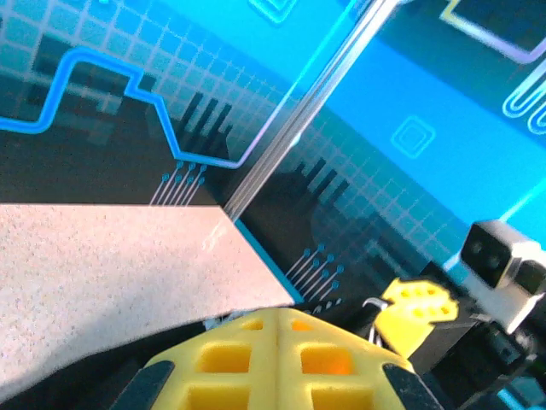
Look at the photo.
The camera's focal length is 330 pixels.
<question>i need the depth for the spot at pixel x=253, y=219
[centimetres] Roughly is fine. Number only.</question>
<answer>98</answer>
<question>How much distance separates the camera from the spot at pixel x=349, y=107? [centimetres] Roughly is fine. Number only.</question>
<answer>82</answer>
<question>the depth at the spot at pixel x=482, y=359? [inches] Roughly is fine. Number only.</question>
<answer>10</answer>
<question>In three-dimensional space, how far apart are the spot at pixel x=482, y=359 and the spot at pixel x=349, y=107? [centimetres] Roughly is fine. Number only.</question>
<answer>67</answer>
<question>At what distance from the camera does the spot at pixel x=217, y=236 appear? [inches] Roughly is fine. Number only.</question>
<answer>33</answer>
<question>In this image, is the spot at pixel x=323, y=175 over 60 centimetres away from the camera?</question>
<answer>Yes</answer>
